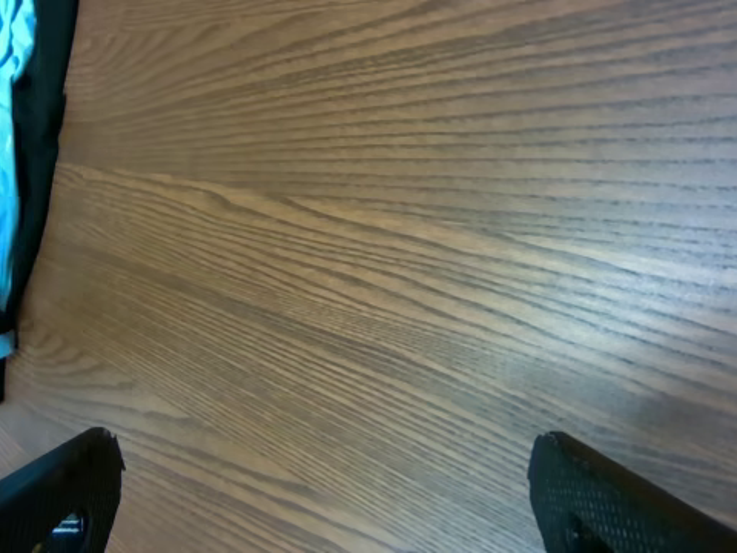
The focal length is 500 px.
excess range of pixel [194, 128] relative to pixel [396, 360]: 99 mm.
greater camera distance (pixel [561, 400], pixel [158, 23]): Pixel [158, 23].
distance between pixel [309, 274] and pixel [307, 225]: 30 mm.
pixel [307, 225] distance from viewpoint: 304 mm.
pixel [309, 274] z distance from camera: 301 mm.
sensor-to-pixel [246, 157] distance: 335 mm.
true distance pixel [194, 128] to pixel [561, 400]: 307 mm.
